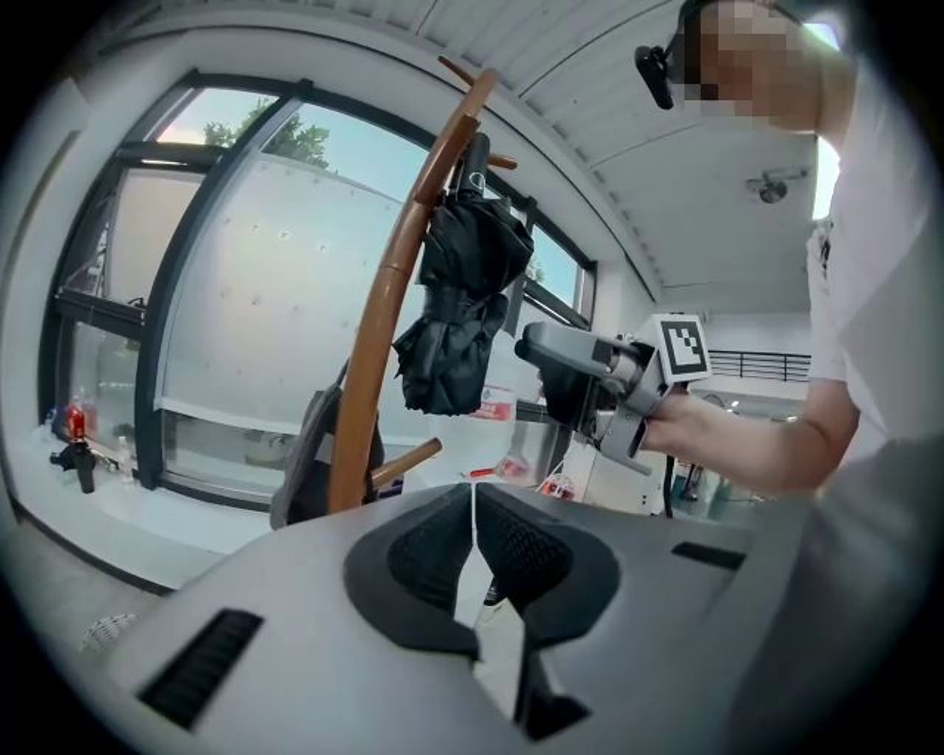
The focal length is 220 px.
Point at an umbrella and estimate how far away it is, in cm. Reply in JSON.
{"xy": [457, 310], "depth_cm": 18.3}
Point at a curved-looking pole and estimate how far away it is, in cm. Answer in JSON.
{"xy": [375, 369], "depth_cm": 17.3}
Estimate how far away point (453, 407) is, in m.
0.189
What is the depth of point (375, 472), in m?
0.186
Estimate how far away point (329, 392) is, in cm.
17.5
